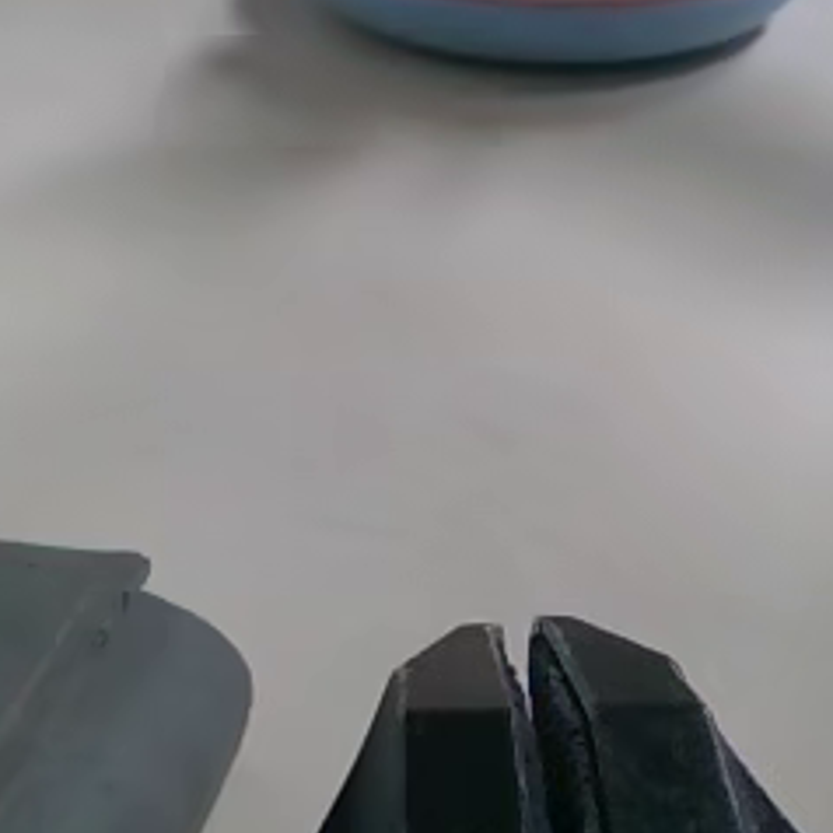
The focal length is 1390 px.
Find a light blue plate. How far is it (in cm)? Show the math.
Location: (656, 29)
Edges: (325, 4), (770, 16)
Size in pixels = √((770 − 325)² + (16 − 4)²) = 445 px
Real size ≈ 14.4 cm
Depth = focal length × real size / size in pixels = 1390 × 14.4 / 445 = 45.0 cm
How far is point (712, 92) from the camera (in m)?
0.418
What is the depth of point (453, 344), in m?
0.307
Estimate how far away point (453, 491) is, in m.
0.265
